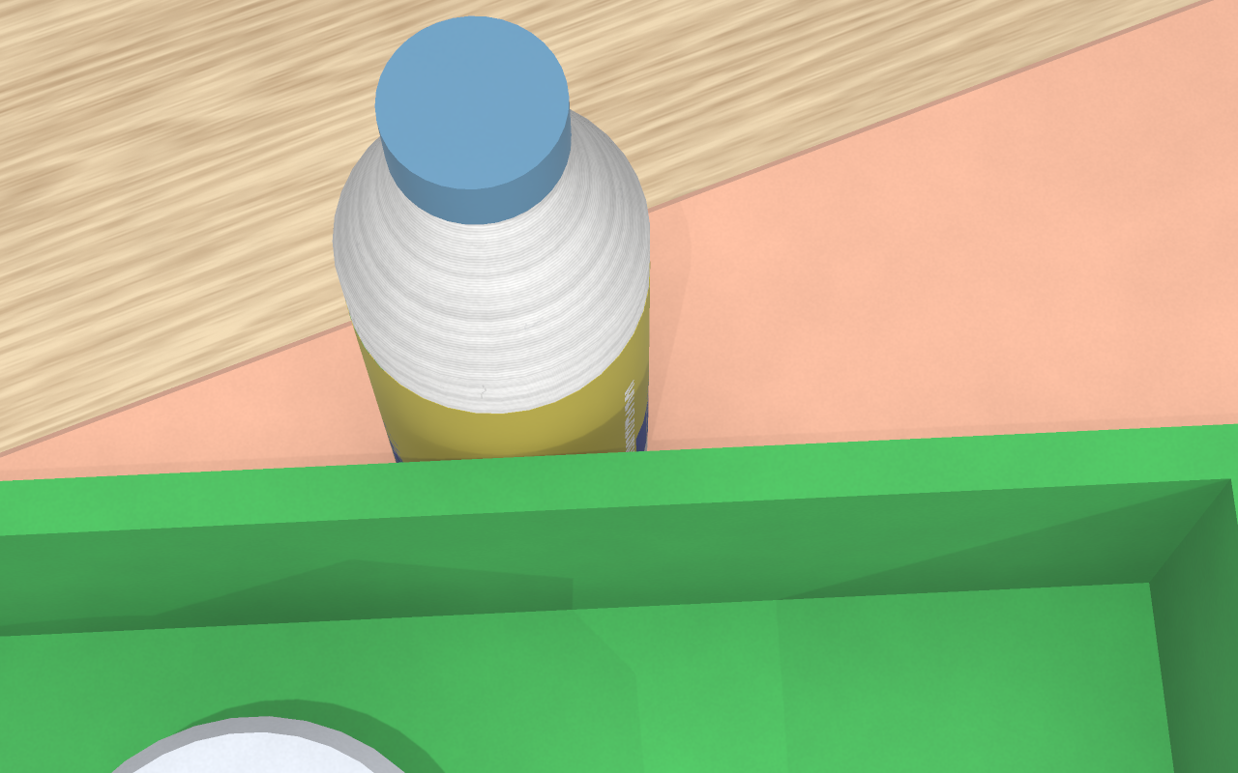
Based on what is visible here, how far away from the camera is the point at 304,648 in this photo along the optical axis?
485 millimetres

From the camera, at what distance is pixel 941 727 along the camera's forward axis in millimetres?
478

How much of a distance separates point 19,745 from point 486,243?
182 mm

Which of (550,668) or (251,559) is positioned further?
(550,668)

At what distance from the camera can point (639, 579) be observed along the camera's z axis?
46.7 centimetres

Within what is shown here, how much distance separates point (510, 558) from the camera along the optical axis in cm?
44.8

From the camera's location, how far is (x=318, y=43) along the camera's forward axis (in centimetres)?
137.4

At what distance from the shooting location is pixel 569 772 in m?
0.475

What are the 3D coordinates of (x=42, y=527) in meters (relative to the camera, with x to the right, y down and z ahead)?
(-0.106, 0.026, 0.420)

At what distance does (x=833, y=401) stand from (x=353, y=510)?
0.131 metres

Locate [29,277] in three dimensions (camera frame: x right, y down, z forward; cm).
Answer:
(-34.2, -6.3, 132.2)

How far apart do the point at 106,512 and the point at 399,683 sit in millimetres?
88

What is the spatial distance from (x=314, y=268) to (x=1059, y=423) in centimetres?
86.6

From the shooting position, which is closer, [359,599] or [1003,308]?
[359,599]

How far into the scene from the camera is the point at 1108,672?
482 millimetres

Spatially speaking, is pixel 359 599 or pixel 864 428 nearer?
pixel 359 599

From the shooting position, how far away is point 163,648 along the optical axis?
485 mm
